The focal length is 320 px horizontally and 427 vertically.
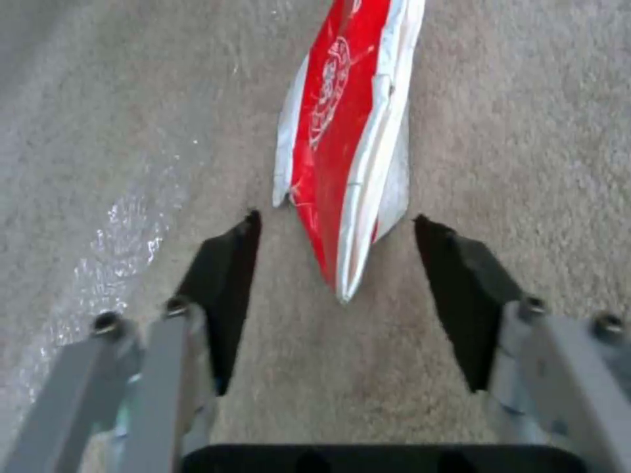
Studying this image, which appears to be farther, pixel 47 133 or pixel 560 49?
pixel 47 133

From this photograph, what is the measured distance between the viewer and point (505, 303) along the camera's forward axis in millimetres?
81

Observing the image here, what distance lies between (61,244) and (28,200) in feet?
0.147

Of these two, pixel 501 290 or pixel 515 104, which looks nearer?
pixel 501 290

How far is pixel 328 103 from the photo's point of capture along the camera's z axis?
0.521 ft

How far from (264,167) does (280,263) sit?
0.049 metres

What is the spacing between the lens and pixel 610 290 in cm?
15.9

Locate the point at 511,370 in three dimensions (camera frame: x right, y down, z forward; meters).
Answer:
(0.049, 0.025, 0.079)

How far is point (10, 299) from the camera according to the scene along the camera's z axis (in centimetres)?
21.8

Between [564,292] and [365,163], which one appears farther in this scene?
[564,292]

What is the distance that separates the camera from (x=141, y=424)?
5.6cm

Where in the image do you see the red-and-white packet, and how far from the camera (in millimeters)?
[348, 151], 136 millimeters

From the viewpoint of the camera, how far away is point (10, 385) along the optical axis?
20.4 cm

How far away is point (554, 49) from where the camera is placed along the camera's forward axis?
0.190 meters

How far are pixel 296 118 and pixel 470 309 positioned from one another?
126mm

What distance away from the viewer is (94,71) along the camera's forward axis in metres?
0.250

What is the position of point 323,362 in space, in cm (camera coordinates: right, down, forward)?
(0.4, 5.1, 17.5)

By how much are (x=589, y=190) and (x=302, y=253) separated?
159mm
